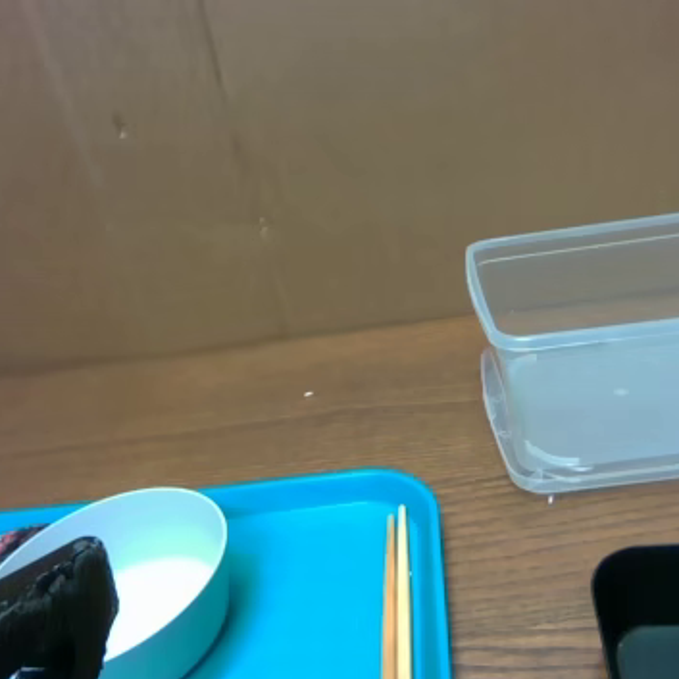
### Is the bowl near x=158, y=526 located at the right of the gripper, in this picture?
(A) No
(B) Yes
A

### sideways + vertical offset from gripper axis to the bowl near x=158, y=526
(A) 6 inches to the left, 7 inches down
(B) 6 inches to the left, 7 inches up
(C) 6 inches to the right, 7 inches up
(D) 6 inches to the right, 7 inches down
A

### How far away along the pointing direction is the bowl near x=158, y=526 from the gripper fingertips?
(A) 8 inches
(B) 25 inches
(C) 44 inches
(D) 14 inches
A

